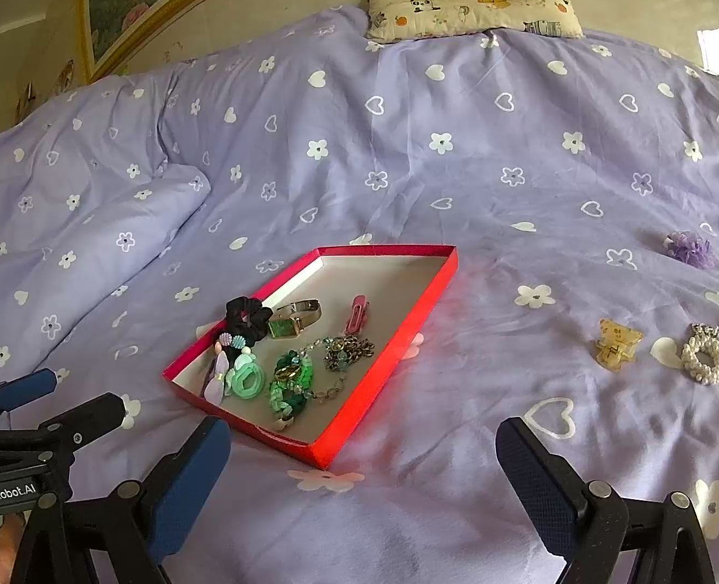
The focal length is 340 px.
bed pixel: (408, 168)
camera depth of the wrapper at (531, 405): not found
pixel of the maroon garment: not in the image
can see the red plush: NO
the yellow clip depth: 20.1 cm
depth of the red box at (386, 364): 24.4 cm
